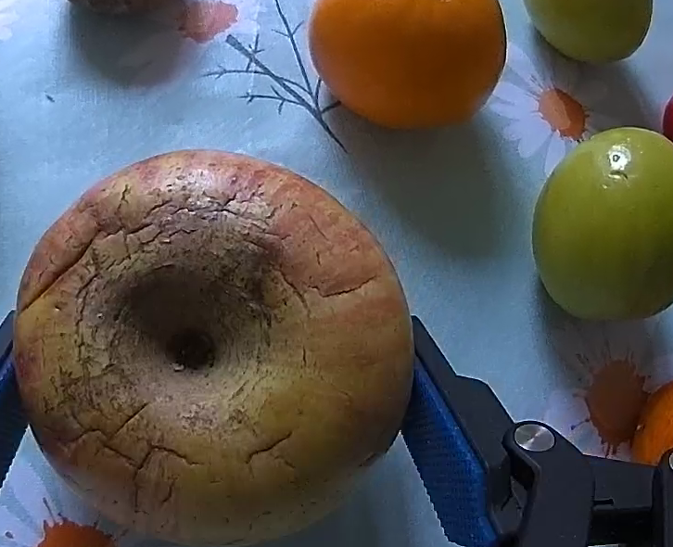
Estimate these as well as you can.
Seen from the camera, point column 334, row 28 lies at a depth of 14 cm.
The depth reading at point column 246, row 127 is 16 cm.
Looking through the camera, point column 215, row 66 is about 17 cm away.
